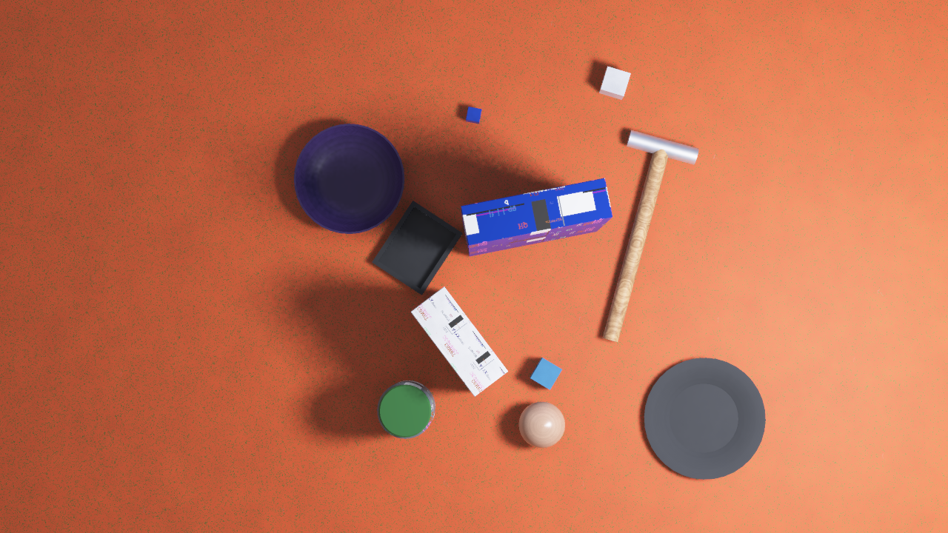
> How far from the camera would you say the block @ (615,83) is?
roughly 2.47m
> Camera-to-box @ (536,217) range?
roughly 2.20m
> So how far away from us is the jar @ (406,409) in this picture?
roughly 2.35m
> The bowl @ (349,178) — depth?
roughly 2.49m
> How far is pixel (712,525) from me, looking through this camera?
roughly 2.47m
